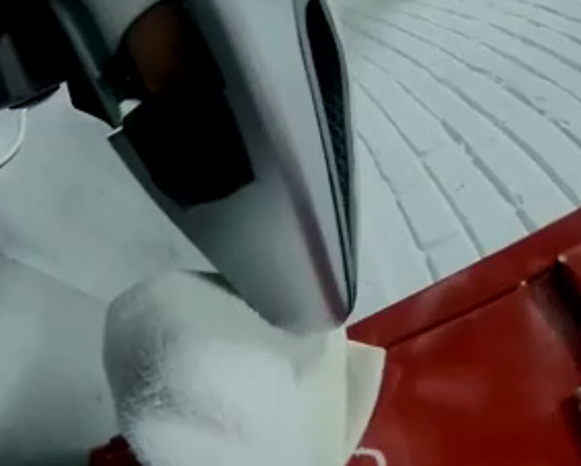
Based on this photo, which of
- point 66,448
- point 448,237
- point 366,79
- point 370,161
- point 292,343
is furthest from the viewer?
point 366,79

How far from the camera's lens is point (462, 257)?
0.36 m

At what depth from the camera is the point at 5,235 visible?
267mm

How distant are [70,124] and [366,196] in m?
0.50

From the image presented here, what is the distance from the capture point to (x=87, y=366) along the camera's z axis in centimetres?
25.3

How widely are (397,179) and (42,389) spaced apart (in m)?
0.55

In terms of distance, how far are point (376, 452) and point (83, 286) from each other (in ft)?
1.15

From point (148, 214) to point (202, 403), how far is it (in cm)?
46.6

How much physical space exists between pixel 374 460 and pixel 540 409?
5.4 cm

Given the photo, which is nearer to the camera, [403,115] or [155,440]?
[155,440]

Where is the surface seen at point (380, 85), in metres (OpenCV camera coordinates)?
(0.210, -0.356, 0.743)

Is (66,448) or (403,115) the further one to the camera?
(403,115)

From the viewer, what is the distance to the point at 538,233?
0.10 meters

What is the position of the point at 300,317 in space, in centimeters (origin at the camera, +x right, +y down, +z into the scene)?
(0.3, 2.1, 7.5)

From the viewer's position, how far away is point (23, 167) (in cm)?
33.7

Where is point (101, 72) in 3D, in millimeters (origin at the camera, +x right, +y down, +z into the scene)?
(-30, -28, 47)

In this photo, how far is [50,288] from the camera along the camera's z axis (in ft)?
0.90

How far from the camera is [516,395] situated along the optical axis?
7.1 centimetres

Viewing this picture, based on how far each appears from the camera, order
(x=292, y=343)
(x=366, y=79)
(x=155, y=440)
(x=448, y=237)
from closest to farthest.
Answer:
(x=155, y=440) → (x=292, y=343) → (x=448, y=237) → (x=366, y=79)

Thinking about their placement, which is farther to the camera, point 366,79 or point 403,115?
point 366,79

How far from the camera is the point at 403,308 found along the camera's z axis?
0.11 meters

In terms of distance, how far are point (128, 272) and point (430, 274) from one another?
0.39 metres

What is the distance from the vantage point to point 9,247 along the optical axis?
0.863 ft
